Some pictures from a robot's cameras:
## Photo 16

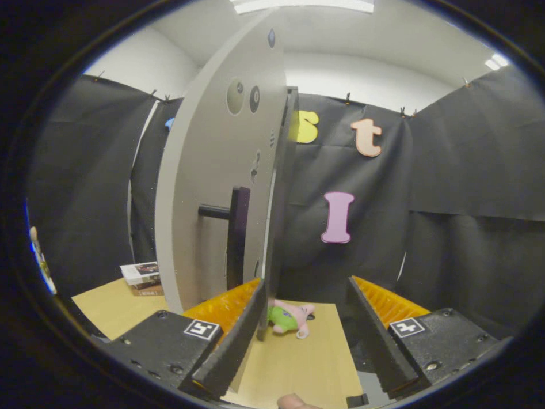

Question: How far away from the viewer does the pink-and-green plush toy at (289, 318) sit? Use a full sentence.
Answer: In camera coordinates, the pink-and-green plush toy at (289, 318) has a depth of 576 millimetres.

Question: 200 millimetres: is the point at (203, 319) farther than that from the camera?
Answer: No

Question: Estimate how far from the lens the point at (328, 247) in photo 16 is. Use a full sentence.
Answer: The camera depth at the point at (328, 247) in photo 16 is 905 millimetres.

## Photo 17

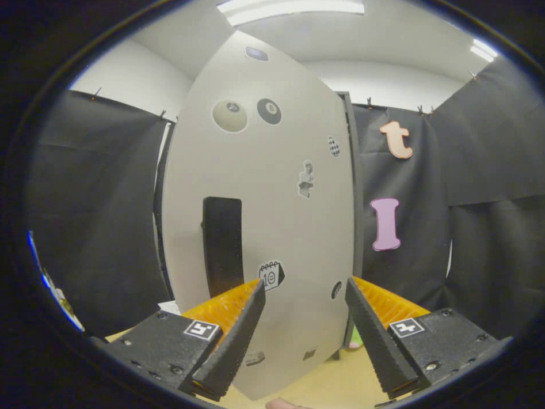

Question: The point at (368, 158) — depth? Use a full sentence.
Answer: The camera's distance to the point at (368, 158) comes out to 845 millimetres.

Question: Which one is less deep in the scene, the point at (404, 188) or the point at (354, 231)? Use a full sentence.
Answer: Between the point at (404, 188) and the point at (354, 231), the one closer to the camera is the point at (354, 231).

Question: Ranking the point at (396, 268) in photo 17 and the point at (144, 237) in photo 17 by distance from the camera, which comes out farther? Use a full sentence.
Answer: Checking the point at (396, 268) in photo 17 against the point at (144, 237) in photo 17, the farther from the camera turns out to be the point at (144, 237) in photo 17.

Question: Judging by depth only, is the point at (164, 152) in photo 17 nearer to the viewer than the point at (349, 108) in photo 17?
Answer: No

